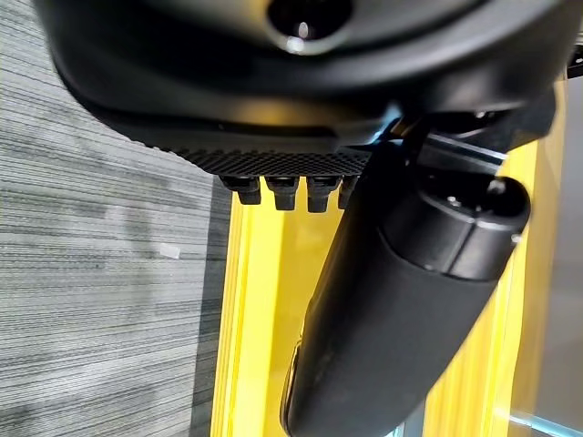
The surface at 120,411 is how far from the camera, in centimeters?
Estimated at 55.0 cm.
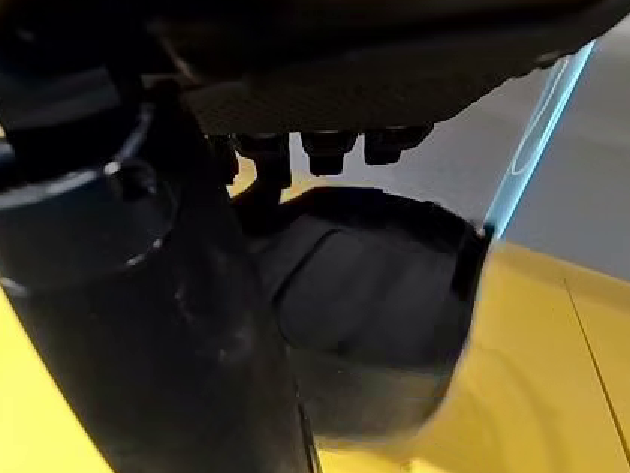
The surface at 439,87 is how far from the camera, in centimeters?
Estimated at 6.5 cm.
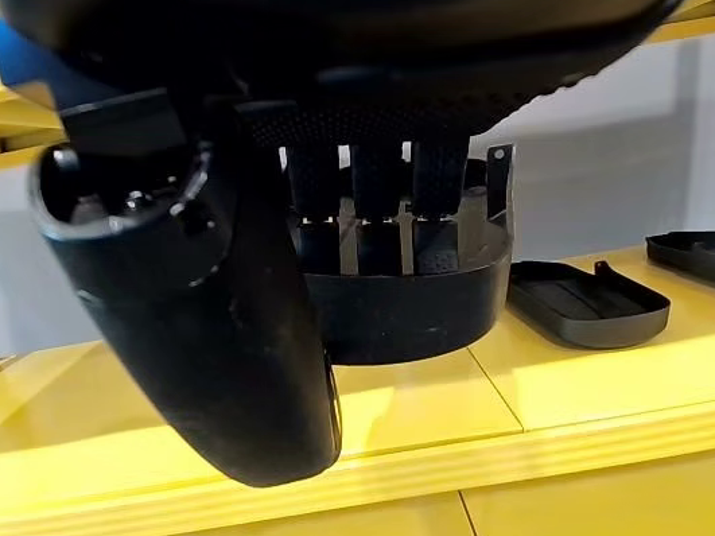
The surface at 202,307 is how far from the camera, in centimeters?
Estimated at 6.3 cm.
